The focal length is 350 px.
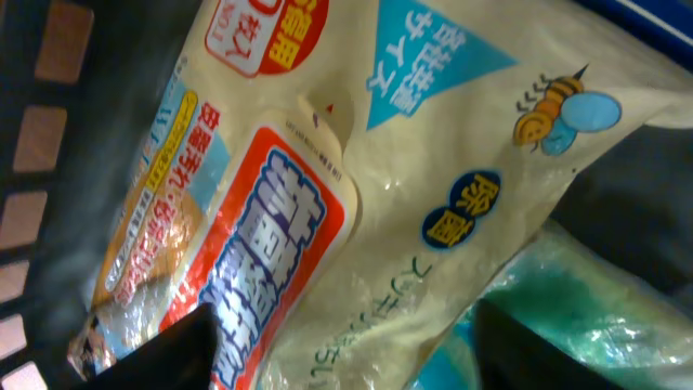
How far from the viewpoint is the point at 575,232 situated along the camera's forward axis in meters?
0.102

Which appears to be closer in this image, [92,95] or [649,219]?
[649,219]

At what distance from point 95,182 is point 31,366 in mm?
96

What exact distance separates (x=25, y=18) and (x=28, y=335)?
141mm

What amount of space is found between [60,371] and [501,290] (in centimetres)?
20.3

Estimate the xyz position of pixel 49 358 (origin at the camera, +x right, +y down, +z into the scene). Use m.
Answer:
(-0.142, 0.077, 0.166)

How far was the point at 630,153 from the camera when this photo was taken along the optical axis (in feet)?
0.308

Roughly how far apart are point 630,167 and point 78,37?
6.70 inches

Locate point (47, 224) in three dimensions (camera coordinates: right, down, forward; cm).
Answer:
(-12.3, 1.2, 14.3)

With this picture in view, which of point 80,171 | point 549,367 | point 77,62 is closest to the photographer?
point 549,367

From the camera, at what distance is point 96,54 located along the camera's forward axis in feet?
0.388

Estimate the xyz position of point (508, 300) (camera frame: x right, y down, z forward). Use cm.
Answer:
(4.6, 3.0, 10.0)

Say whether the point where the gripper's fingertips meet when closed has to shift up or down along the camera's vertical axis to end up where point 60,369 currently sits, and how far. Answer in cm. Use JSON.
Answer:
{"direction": "down", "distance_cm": 5.0}

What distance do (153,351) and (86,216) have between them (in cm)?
11.5

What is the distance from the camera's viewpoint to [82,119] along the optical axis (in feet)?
0.421

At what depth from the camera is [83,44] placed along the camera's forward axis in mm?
114

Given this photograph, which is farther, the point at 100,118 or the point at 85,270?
the point at 85,270

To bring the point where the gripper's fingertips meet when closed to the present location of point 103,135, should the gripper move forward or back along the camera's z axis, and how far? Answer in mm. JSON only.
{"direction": "forward", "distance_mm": 41}

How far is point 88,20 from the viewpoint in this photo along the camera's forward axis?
11.1 centimetres

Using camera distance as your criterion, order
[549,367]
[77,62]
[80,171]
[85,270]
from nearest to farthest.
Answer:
1. [549,367]
2. [77,62]
3. [80,171]
4. [85,270]

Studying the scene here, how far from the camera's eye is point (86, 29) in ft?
0.367

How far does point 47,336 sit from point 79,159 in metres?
0.094

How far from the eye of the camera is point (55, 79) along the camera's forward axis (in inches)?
4.48

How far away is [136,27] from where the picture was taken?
0.395 ft

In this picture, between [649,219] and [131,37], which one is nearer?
[649,219]

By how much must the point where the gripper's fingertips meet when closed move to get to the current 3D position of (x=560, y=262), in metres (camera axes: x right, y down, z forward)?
(0.060, -0.015, 0.002)

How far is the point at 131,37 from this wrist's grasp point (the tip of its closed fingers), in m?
0.119
